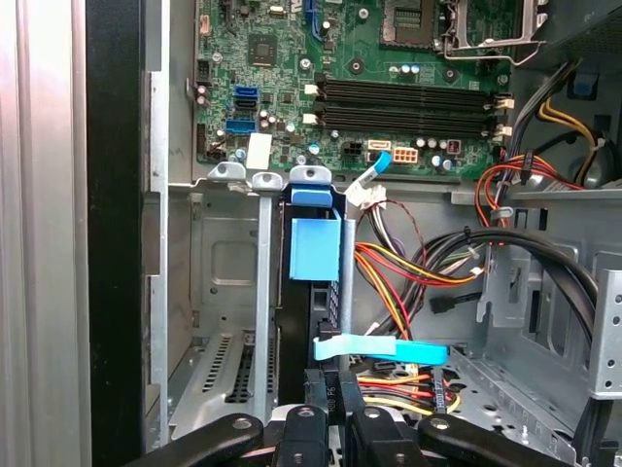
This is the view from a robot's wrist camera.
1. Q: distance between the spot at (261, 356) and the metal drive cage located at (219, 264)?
around 158 millimetres
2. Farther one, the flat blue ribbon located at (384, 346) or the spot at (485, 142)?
the spot at (485, 142)
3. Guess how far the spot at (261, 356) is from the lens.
around 169 millimetres
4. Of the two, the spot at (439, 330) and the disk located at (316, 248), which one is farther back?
the spot at (439, 330)
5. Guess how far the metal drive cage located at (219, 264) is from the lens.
around 314 millimetres
